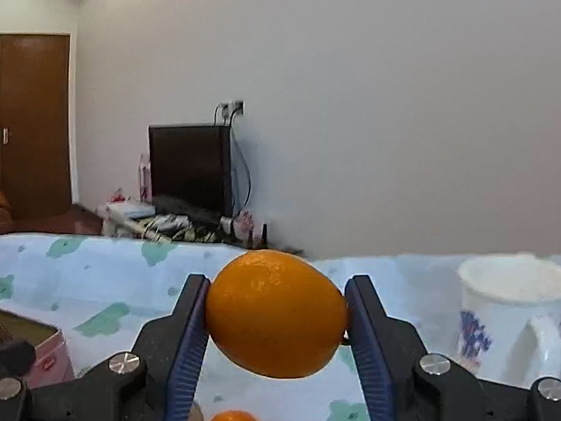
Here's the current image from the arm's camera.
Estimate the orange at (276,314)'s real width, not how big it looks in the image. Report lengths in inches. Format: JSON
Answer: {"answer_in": 1.5}
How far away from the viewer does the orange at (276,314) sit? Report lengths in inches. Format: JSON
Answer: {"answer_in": 3.8}
